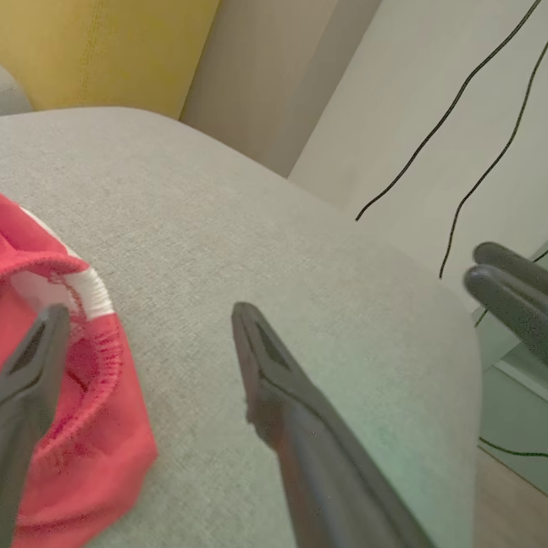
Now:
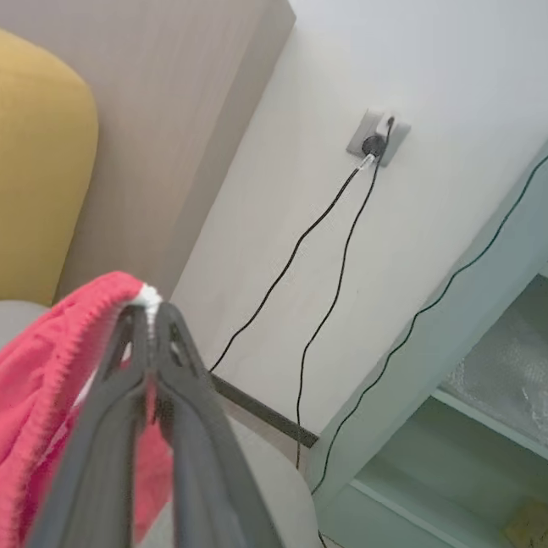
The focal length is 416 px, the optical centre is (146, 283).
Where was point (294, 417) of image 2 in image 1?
hidden
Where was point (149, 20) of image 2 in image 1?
out of view
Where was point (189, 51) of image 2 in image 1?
out of view
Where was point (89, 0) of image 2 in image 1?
out of view
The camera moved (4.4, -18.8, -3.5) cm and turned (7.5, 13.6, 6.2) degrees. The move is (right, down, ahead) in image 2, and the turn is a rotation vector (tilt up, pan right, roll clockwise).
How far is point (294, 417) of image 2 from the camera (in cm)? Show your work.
In image 1: hidden, so can't triangulate
Depth by eye ≈ 105.8 cm
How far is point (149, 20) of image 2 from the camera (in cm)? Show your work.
In image 1: out of view, so can't triangulate
Depth by eye ≈ 65.1 cm
